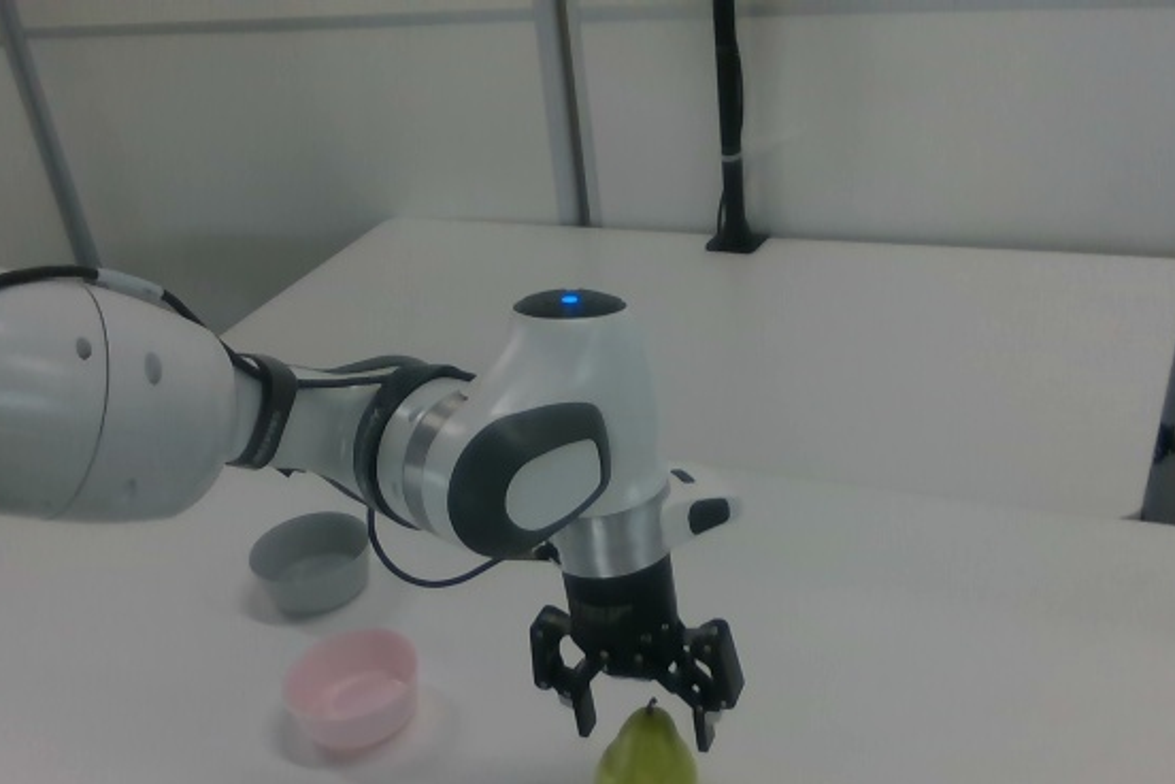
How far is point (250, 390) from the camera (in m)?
0.73
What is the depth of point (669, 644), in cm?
88.1
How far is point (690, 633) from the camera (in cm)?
88.1
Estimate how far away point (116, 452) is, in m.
0.56
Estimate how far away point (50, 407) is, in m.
0.54
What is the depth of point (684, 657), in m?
0.91
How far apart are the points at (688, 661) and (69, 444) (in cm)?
48.7
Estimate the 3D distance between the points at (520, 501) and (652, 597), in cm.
16.1
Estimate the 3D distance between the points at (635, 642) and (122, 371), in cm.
43.9
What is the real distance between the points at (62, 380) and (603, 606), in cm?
40.7
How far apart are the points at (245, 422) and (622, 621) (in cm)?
28.0
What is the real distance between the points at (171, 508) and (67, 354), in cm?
9.0
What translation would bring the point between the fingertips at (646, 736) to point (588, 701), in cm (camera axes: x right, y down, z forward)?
-4.2, -2.4, 0.9
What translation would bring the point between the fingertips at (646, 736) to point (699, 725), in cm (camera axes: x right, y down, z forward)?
3.5, -1.4, -4.0
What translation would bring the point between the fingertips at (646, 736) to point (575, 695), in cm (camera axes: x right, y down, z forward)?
-5.2, -3.1, -1.2
